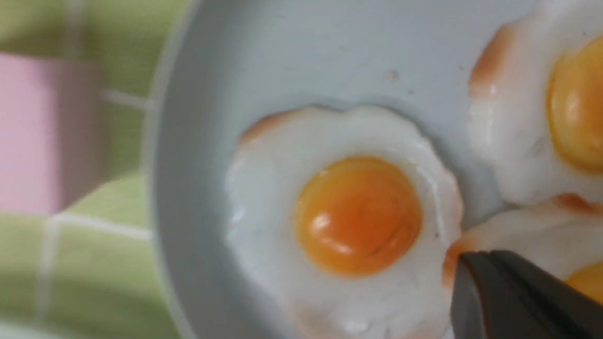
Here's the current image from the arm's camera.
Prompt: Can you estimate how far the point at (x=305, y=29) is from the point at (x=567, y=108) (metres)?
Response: 0.072

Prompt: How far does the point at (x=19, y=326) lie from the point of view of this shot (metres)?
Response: 0.141

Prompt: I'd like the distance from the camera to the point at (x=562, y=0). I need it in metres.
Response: 0.125

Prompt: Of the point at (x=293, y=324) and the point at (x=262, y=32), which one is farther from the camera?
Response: point at (x=293, y=324)

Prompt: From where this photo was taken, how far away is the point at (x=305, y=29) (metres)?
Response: 0.124

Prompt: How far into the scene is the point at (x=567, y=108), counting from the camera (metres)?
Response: 0.125

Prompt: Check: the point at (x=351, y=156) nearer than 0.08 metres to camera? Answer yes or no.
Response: no

